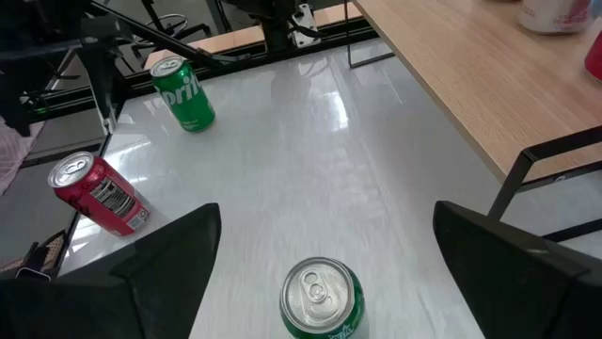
Moving straight along its axis, the tool tip reaches the level of the red-sided can located at (87, 182) after 0.235 m.
In image space, the end effector points at the red can located at (594, 56) after moving up.
In the photo, the red-sided can located at (87, 182) is found to the left of the gripper.
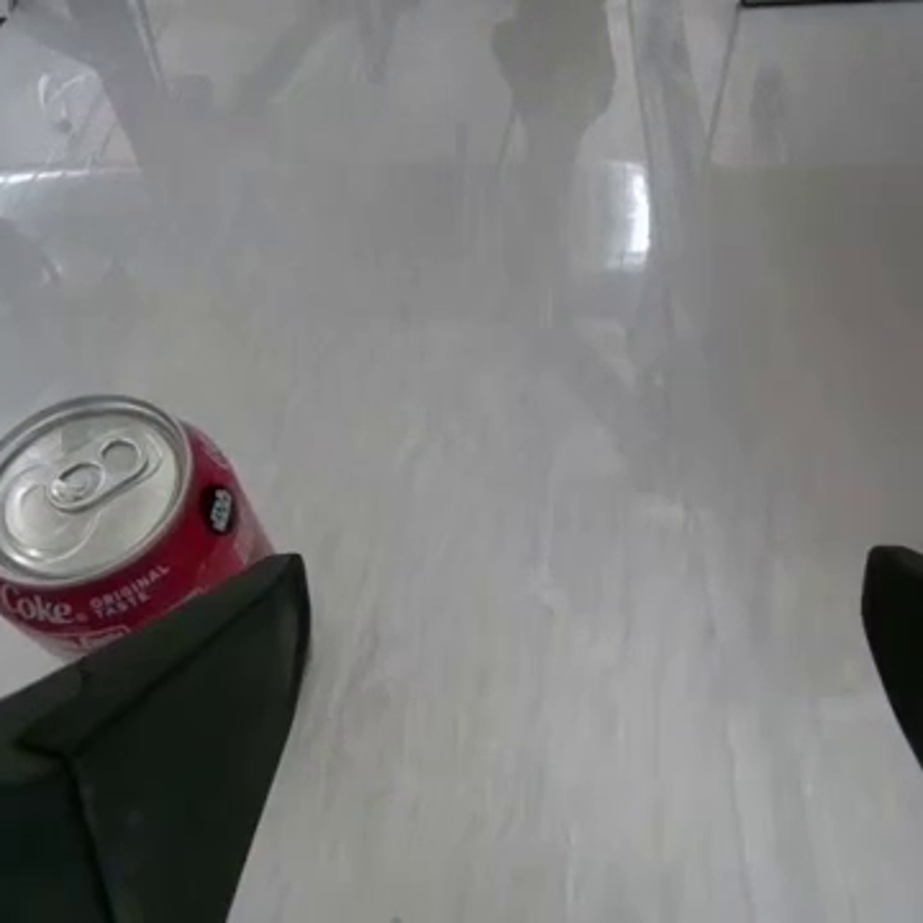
Moving straight along its axis, the tool tip reaches the level of the red Coca-Cola can located at (111, 521) after 0.083 m.
In the photo, the red Coca-Cola can located at (111, 521) is found to the left of the gripper.
